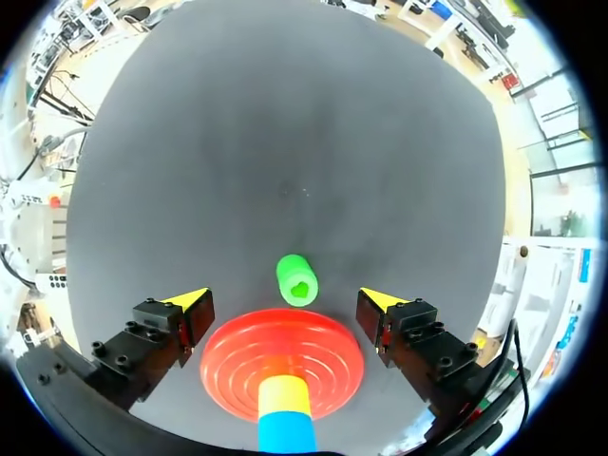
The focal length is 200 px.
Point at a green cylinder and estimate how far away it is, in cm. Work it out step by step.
Location: (296, 279)
Edges: (278, 284), (316, 276)
Span in pixels = sqrt((316 - 278)**2 + (284 - 276)**2) = 39 px
True span ~ 2.4 cm
Depth = focal length * true span / span in pixels = 200 * 2.4 / 39 = 12.3 cm
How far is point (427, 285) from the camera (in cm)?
17.9
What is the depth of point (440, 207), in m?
0.18
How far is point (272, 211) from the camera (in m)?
0.17
